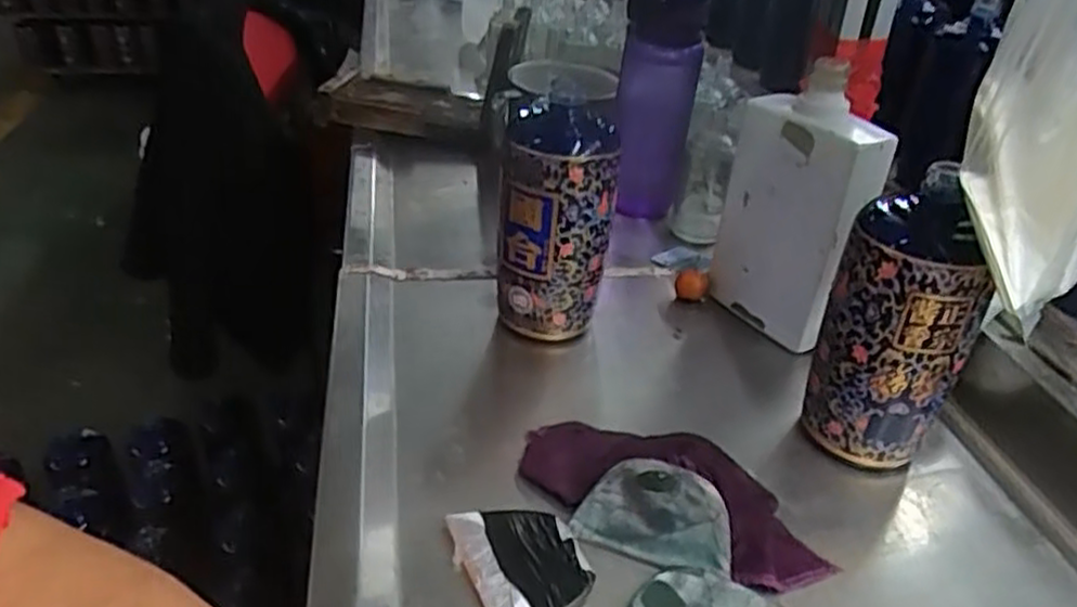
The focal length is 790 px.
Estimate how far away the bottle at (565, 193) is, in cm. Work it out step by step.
Opposite edges: (565, 76), (552, 341)
Actual span ~ 19.6 cm
Span in the image = sqrt((565 - 552)**2 + (341 - 76)**2) = 265 px
Depth = focal length * actual span / span in the image = 790 * 19.6 / 265 = 58.4 cm
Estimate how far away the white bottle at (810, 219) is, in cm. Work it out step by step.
Opposite edges: (848, 61), (736, 316)
Actual span ~ 21.1 cm
Span in the image = sqrt((848 - 736)**2 + (316 - 61)**2) = 279 px
Depth = focal length * actual span / span in the image = 790 * 21.1 / 279 = 59.7 cm
